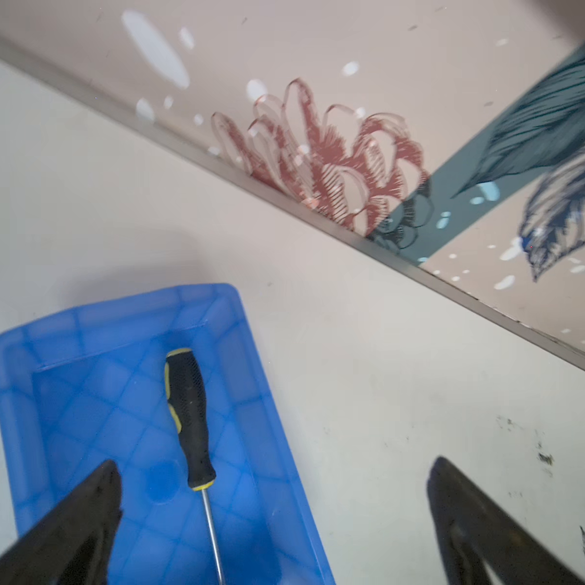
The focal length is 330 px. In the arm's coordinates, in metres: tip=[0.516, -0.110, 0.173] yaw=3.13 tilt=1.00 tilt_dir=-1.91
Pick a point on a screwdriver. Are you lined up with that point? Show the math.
Screwdriver: pixel (189, 420)
Spot straight below the gripper: (171, 463)
Offset right in the image ≈ 0.004 m
Offset up in the image ≈ 0.024 m
Image right, in the arm's axes = (cos(yaw), sin(yaw)) = (cos(3.13), sin(3.13)) = (-1.000, 0.012)
Image up, in the arm's axes = (-sin(yaw), cos(yaw)) = (-0.012, -1.000)
Move = offset right * image right + offset up * image up = 0.004 * (-1.000, 0.012) + 0.024 * (-0.012, -1.000) = (-0.004, -0.024) m
Target = tip + move = (0.516, -0.110) + (-0.004, -0.024) = (0.512, -0.134) m
Length of the move = sqrt((-0.004)^2 + (-0.024)^2) = 0.024 m
Lined up (within 0.02 m)? 0.024 >= 0.02, so no
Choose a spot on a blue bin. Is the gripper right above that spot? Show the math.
Blue bin: pixel (9, 405)
Spot straight below the gripper: (171, 463)
Offset right in the image ≈ -0.087 m
Offset up in the image ≈ 0.024 m
Image right, in the arm's axes = (cos(yaw), sin(yaw)) = (cos(3.13), sin(3.13)) = (-1.000, 0.012)
Image up, in the arm's axes = (-sin(yaw), cos(yaw)) = (-0.012, -1.000)
Move = offset right * image right + offset up * image up = -0.087 * (-1.000, 0.012) + 0.024 * (-0.012, -1.000) = (0.087, -0.025) m
Target = tip + move = (0.516, -0.110) + (0.087, -0.025) = (0.603, -0.135) m
Length of the move = sqrt(0.087^2 + (-0.025)^2) = 0.091 m
Lined up (within 0.02 m)? 0.091 >= 0.02, so no
